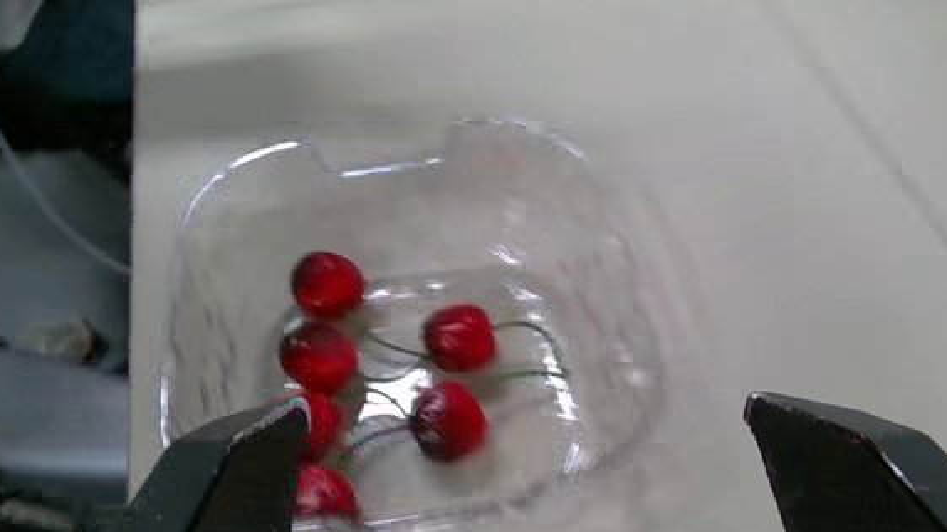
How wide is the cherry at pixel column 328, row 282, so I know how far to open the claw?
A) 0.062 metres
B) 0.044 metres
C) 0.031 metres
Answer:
C) 0.031 metres
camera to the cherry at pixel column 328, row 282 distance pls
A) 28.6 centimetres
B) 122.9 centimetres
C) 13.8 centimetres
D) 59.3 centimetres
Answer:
A) 28.6 centimetres
